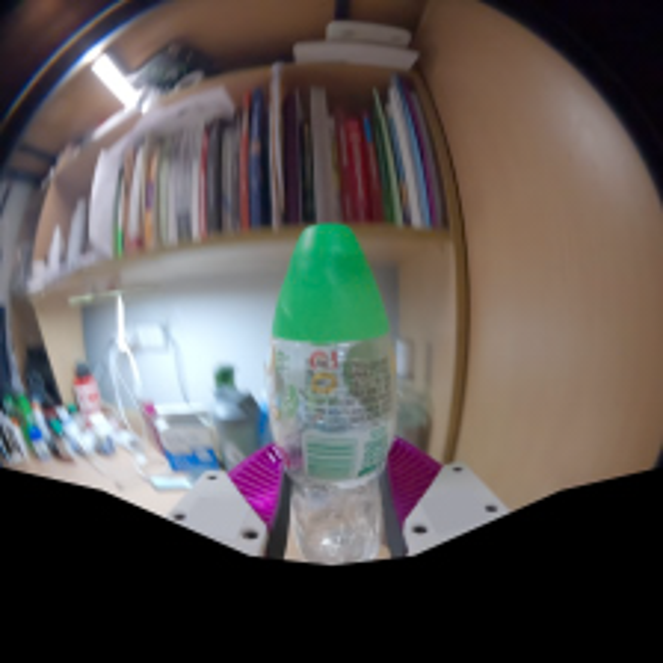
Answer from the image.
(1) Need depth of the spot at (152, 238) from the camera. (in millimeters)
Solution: about 322mm
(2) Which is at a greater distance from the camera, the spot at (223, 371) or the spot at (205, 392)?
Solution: the spot at (205, 392)
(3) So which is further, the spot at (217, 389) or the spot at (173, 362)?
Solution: the spot at (173, 362)
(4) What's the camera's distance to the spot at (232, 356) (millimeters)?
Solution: about 688mm
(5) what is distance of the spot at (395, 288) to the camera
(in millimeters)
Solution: about 681mm
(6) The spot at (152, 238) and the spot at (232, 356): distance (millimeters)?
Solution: about 428mm
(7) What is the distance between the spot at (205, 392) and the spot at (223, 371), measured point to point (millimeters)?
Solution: about 271mm
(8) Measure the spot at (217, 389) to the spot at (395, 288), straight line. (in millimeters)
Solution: about 504mm
